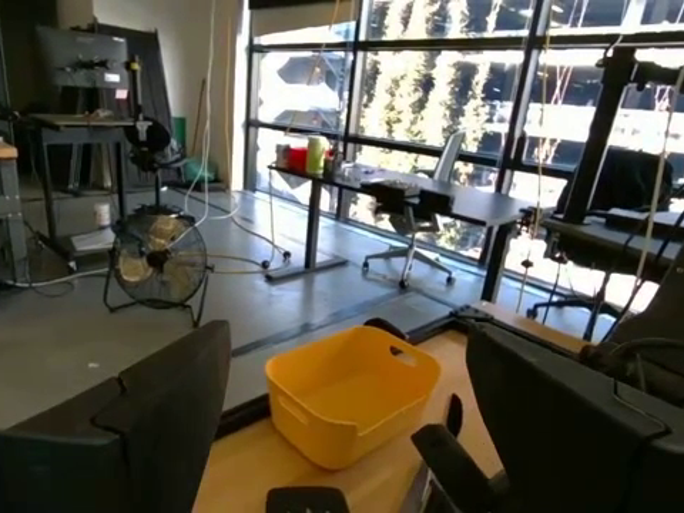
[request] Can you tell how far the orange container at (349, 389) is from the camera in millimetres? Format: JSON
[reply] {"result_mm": 650}
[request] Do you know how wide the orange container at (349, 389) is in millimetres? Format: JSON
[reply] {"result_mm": 223}
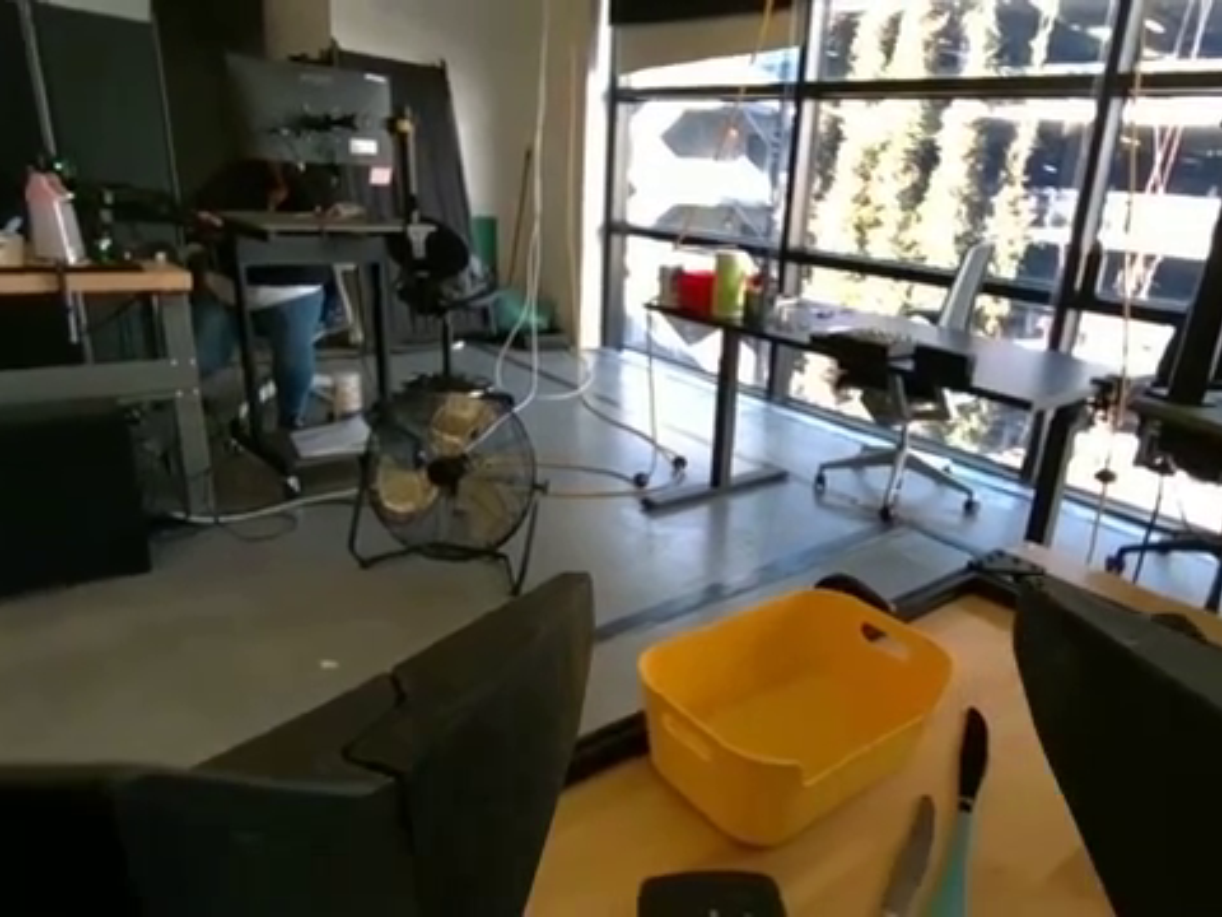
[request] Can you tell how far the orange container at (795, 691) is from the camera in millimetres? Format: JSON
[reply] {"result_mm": 661}
